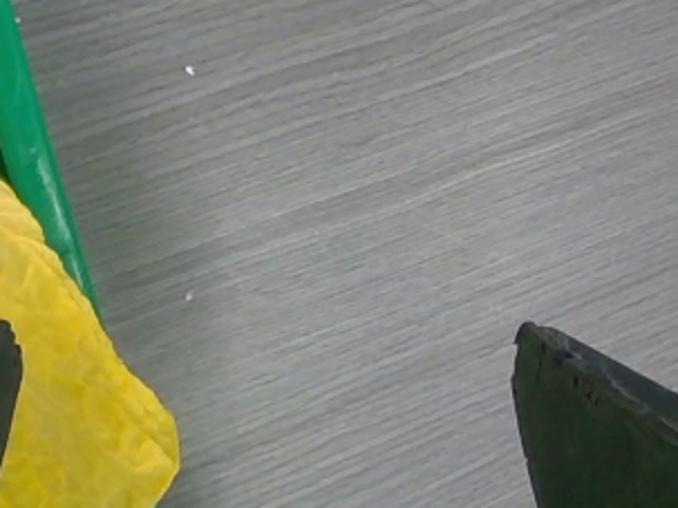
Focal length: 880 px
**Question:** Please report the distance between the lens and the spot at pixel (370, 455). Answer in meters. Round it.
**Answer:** 0.31 meters

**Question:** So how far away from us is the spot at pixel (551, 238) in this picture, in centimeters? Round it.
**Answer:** 33 centimeters

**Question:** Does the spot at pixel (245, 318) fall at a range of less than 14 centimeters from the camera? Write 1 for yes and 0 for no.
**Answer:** 0

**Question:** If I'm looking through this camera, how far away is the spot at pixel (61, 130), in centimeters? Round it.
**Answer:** 27 centimeters

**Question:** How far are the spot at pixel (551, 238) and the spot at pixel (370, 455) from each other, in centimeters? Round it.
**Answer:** 10 centimeters

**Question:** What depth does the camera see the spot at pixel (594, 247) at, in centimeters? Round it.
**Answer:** 34 centimeters

